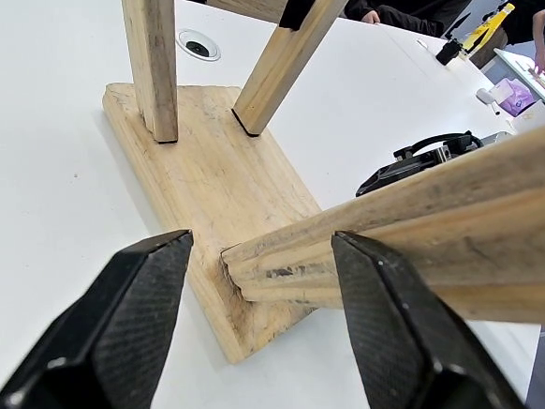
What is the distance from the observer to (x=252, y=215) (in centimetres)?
22.5

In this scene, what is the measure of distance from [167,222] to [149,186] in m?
0.031

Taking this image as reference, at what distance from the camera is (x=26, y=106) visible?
0.684 ft

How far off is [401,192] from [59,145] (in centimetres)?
22.7

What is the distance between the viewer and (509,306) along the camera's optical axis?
7.6cm

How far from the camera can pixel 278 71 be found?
0.811ft

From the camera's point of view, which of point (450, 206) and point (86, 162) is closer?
point (450, 206)

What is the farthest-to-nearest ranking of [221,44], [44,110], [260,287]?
[221,44]
[44,110]
[260,287]

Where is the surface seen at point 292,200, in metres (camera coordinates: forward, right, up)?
(0.257, 0.018, 0.004)

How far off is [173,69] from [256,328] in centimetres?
17.4

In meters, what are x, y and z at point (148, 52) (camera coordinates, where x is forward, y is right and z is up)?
(0.173, -0.073, 0.089)

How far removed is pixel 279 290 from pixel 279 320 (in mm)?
51

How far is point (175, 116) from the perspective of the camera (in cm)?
21.4

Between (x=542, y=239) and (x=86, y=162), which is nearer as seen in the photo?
(x=542, y=239)

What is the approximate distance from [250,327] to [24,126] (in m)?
0.210

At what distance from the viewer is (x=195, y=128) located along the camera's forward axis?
0.812ft

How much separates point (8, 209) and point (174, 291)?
15.3 centimetres

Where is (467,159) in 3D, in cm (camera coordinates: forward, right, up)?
(7.8, 5.2, 1.2)

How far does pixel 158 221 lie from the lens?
0.680ft

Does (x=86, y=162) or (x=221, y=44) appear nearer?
(x=86, y=162)

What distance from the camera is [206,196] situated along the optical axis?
0.700ft

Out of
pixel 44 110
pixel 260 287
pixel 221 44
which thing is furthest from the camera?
pixel 221 44

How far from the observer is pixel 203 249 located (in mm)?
189
